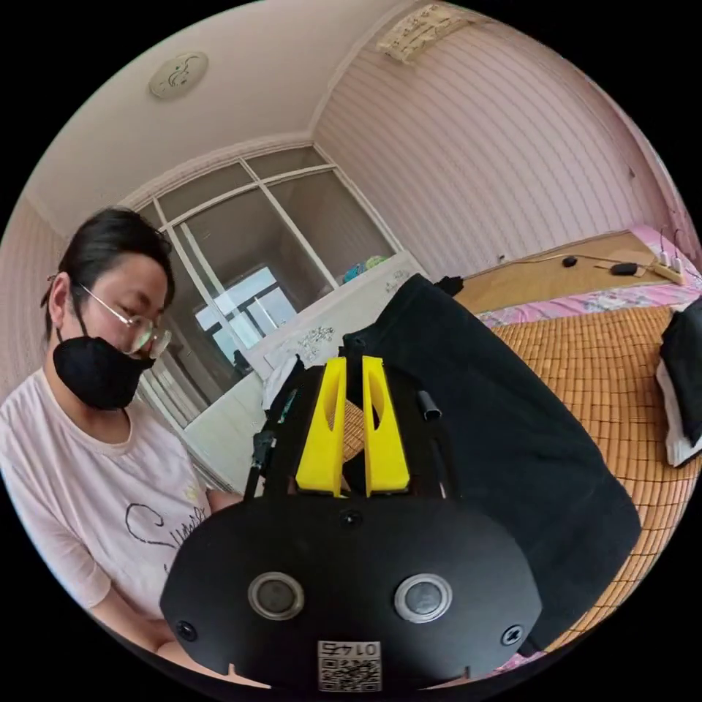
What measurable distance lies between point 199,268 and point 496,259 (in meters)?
2.140

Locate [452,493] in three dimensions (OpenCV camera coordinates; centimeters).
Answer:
(3.2, 4.4, 5.4)

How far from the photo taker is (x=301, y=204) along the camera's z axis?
141.9cm

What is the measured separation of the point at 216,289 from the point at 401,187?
1.649 meters

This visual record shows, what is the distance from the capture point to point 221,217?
1.146m

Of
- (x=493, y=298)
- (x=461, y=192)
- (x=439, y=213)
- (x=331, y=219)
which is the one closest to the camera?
(x=493, y=298)

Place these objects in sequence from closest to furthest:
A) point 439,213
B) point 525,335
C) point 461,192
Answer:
point 525,335 → point 461,192 → point 439,213

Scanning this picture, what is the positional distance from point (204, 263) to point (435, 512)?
5.600ft

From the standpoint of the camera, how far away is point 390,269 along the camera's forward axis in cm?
158.6

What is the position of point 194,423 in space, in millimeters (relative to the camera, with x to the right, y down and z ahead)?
(-1124, 458, 1158)

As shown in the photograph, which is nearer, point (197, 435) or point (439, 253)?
point (197, 435)

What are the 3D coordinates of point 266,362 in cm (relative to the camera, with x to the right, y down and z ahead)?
(-54.2, 2.0, 121.6)

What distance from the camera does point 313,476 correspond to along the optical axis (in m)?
0.060

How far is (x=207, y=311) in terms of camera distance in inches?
47.12

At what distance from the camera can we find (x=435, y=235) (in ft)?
4.669

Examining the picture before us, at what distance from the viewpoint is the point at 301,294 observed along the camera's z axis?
147.0 centimetres

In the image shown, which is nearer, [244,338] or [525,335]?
[525,335]

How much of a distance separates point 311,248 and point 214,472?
1.889 m

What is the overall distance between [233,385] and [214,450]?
1.701 feet

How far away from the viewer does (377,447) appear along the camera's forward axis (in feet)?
0.224

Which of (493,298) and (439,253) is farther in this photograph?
(439,253)

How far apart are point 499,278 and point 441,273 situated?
0.703 meters

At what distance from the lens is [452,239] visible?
4.401 ft
